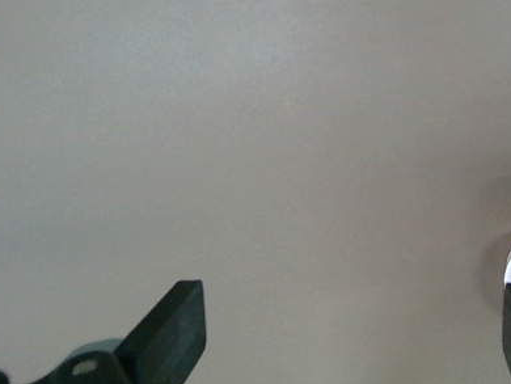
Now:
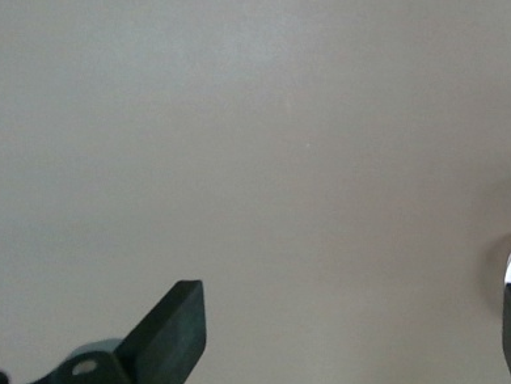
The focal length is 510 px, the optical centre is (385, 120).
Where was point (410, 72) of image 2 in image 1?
[410, 71]
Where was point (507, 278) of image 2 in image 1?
[507, 278]
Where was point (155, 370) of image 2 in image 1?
on the gripper
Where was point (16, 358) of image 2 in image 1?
[15, 359]
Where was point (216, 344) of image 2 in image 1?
[216, 343]
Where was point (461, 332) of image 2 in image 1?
[461, 331]
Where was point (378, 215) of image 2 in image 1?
[377, 214]
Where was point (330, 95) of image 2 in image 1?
[330, 94]
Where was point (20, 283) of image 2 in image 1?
[19, 283]
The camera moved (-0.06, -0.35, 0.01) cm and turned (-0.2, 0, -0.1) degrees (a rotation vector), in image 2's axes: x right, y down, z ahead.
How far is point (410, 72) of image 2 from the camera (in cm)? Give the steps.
Match in image 1: (410, 71)
Lens distortion: small
With the camera's turn undone = (410, 71) rotated by (0.2, 0, 0.1) degrees = (410, 69)
Shift in y = 69 - 72 = -3 px, too small to triangulate
Depth ~ 59.0 cm
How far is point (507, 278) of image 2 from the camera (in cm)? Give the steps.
Match in image 1: (507, 278)
Lens distortion: small
With the camera's turn undone = (507, 278) rotated by (0.2, 0, 0.1) degrees = (507, 276)
Shift in y = 276 - 278 = -2 px, too small to triangulate
Depth ~ 59.0 cm
